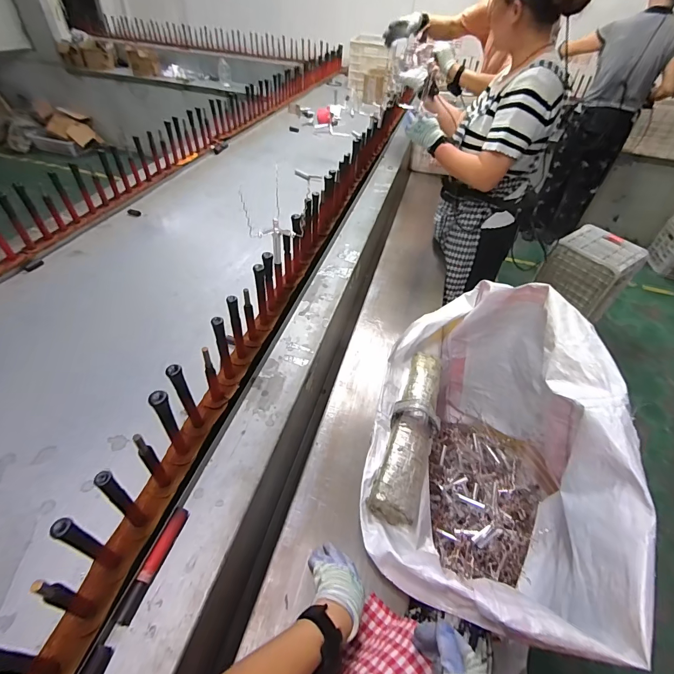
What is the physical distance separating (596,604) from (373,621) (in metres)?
0.365

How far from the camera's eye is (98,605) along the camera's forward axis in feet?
1.346

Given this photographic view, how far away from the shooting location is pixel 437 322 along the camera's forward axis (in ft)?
3.171

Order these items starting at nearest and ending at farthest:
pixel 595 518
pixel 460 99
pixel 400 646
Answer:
pixel 400 646 → pixel 595 518 → pixel 460 99

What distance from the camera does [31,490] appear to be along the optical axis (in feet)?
1.675

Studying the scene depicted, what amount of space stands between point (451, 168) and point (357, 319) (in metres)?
0.573

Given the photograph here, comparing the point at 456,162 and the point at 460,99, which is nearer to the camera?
the point at 456,162

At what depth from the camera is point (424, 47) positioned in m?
1.489

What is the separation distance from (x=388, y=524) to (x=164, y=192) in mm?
1169

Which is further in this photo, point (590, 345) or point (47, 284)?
point (47, 284)

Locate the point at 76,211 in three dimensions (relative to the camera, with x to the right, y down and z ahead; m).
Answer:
(-0.715, -0.344, 0.974)

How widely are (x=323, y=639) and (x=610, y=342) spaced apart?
2004mm

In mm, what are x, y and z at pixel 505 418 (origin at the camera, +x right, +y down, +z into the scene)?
(554, 267, 1163)

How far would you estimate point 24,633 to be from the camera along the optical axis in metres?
0.417

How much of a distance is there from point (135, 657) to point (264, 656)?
145 millimetres

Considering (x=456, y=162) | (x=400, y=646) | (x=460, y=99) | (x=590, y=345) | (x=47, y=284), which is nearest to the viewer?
(x=400, y=646)

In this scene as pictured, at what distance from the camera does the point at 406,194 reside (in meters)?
1.810

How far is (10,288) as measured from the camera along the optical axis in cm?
81.1

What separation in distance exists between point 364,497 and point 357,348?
0.415 metres

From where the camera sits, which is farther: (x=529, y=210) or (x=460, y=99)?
(x=460, y=99)

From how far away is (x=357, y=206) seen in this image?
1238 mm

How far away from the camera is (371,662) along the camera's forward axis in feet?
1.607

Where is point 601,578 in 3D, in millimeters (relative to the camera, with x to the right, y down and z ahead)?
(426, 389, 570)
